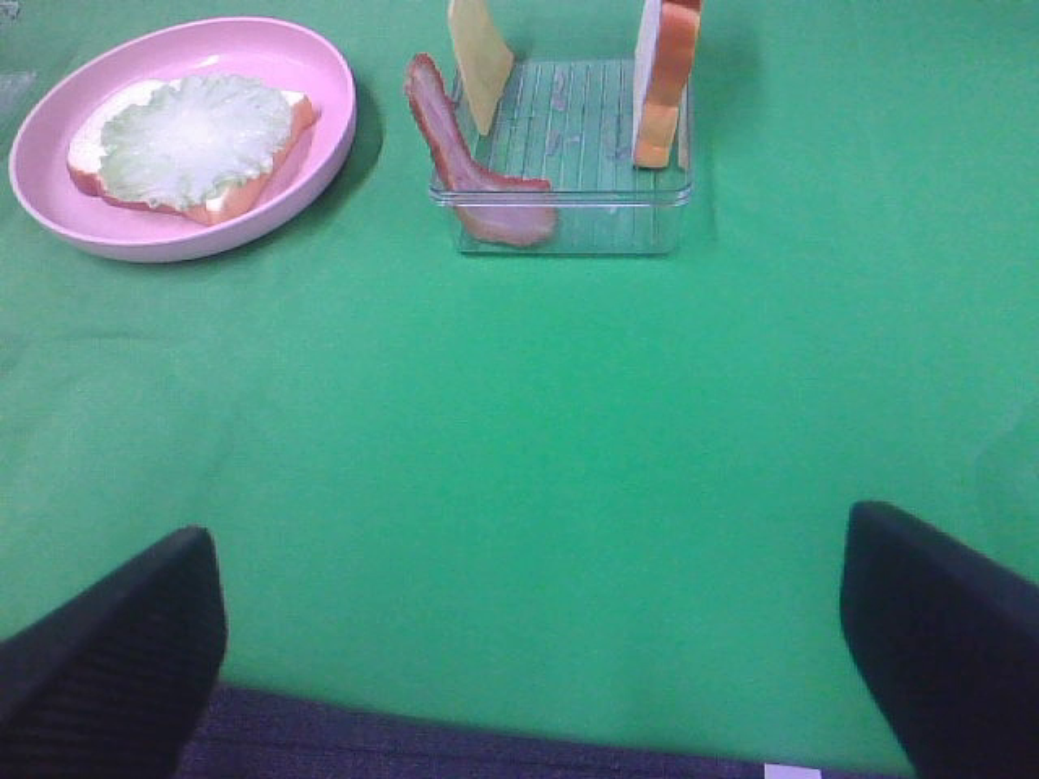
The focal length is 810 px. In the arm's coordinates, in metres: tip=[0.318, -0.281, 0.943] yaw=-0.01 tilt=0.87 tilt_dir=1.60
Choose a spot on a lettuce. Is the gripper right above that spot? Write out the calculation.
Lettuce: pixel (195, 133)
Spot straight below the gripper: (536, 720)
Error right in the image ≈ -0.195 m
Error up in the image ≈ 0.324 m
Image right, in the arm's axes = (cos(yaw), sin(yaw)) = (cos(-0.01), sin(-0.01)) = (1.000, -0.010)
Image up, in the arm's axes = (-sin(yaw), cos(yaw)) = (0.010, 1.000)
Move = error right · image right + error up · image up = -0.195 · (1.000, -0.010) + 0.324 · (0.010, 1.000) = (-0.192, 0.326) m
Goal = tip + move = (0.318, -0.281) + (-0.192, 0.326) = (0.126, 0.045) m
Distance to move = √((-0.192)² + 0.326²) = 0.378 m
Lined up (within 0.02 m)? 0.378 ≥ 0.02, so no
